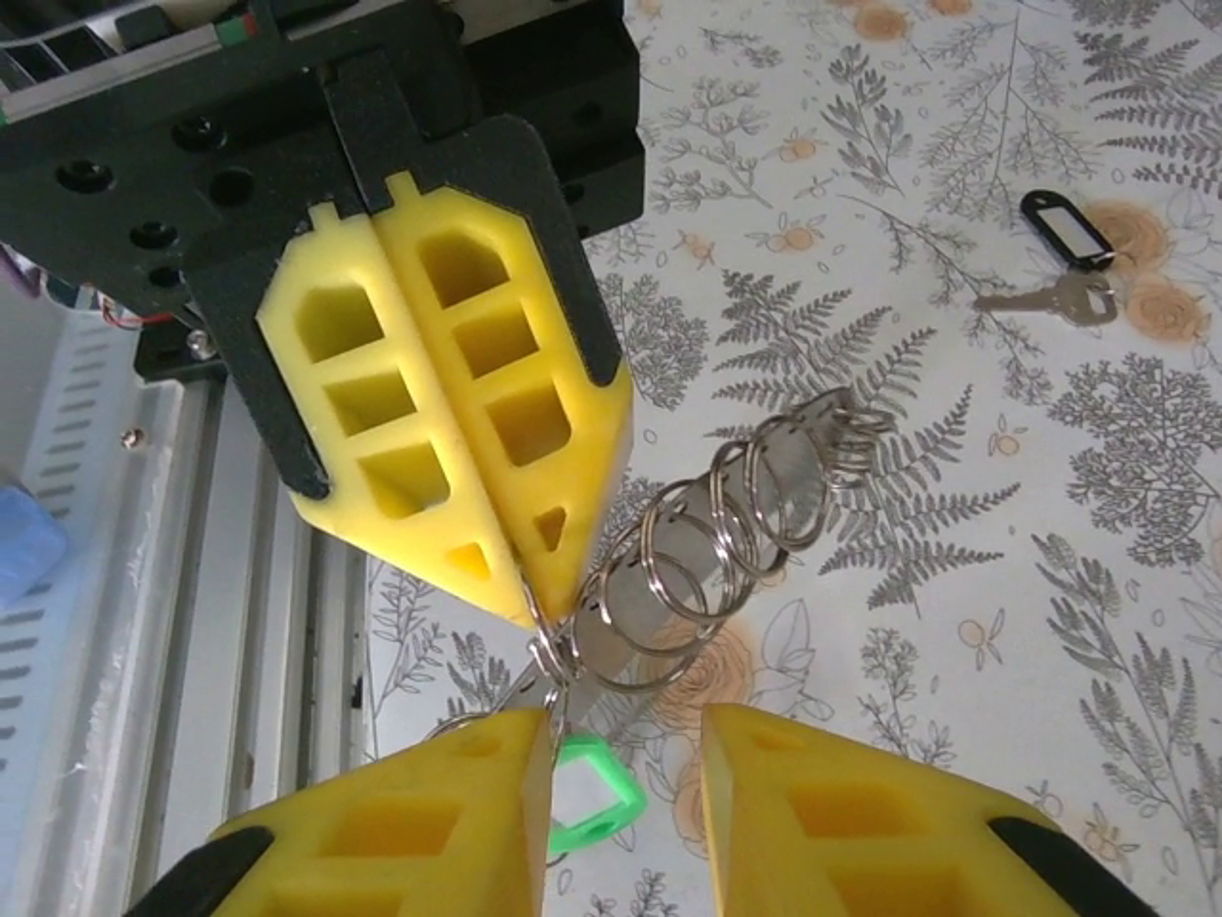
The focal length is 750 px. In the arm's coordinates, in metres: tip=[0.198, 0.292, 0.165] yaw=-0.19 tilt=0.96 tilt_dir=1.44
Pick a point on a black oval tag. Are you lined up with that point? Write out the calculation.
Black oval tag: at (1062, 226)
Where the gripper would land if lowered vertically: (668, 824)
Gap right in the image ≈ 0.178 m
Gap up in the image ≈ 0.221 m
Image right, in the arm's axes = (cos(yaw), sin(yaw)) = (cos(-0.19), sin(-0.19)) = (0.982, -0.189)
Image up, in the arm's axes = (-sin(yaw), cos(yaw)) = (0.189, 0.982)
Move = gap right · image right + gap up · image up = 0.178 · (0.982, -0.189) + 0.221 · (0.189, 0.982) = (0.217, 0.183) m
New position = tip + move = (0.198, 0.292) + (0.217, 0.183) = (0.415, 0.475) m
Distance to move = √(0.217² + 0.183²) = 0.284 m
Lined up (within 0.02 m)? 0.284 ≥ 0.02, so no
